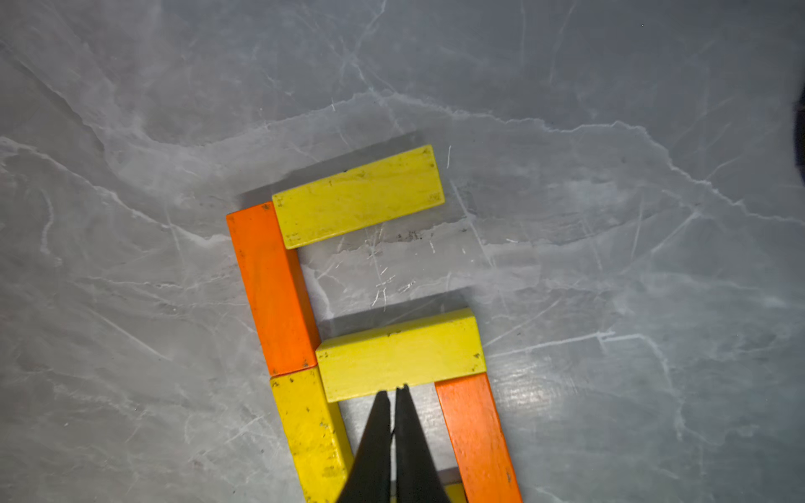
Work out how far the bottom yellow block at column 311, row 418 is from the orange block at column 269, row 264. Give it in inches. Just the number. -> 3
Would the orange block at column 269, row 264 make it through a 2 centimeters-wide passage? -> No
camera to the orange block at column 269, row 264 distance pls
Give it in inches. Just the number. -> 6
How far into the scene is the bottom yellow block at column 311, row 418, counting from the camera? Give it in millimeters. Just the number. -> 161
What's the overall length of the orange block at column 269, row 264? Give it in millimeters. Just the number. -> 90
